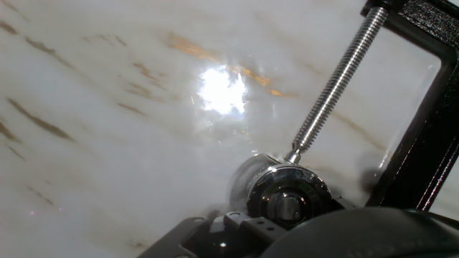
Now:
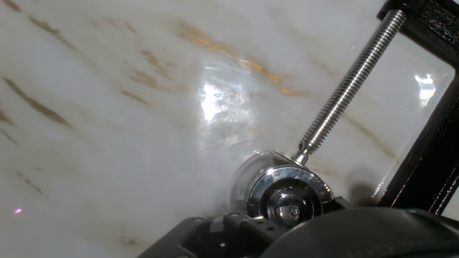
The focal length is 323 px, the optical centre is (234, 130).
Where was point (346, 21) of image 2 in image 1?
[331, 20]
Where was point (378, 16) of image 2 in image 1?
[361, 13]
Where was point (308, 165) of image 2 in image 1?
[301, 164]
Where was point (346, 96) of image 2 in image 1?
[333, 95]
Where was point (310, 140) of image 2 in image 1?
[302, 140]
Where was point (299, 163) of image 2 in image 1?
[292, 163]
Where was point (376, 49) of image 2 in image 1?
[360, 48]
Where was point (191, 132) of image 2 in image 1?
[186, 139]
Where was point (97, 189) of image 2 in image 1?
[103, 198]
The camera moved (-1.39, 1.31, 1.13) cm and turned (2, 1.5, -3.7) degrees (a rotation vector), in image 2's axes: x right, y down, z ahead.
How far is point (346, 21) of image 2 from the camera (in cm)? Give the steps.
Same point in image 1: (331, 20)
Lens distortion: small
Without the rotation = (331, 20) rotated by (-2, -1.5, 3.7) degrees = (327, 39)
Parallax in x = 327 - 346 = -19 px
Pixels from centre = 327 - 234 = 93 px
Depth = (focal length * move right - pixels from centre * move ahead) / parallax = (323 * (-1.39) - 93 * 1.13) / (-19) = (-448.97 - 105.09) / (-19) = -554.06 / (-19) = 29.2 cm
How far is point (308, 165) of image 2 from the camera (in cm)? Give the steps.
Same point in image 1: (301, 164)
Lens distortion: small
Without the rotation = (301, 164) rotated by (-2, -1.5, 3.7) degrees = (290, 179)
Parallax in x = 290 - 308 = -18 px
Pixels from centre = 290 - 234 = 56 px
Depth = (focal length * move right - pixels from centre * move ahead) / parallax = (323 * (-1.39) - 56 * 1.13) / (-18) = (-448.97 - 63.28) / (-18) = -512.25 / (-18) = 28.5 cm
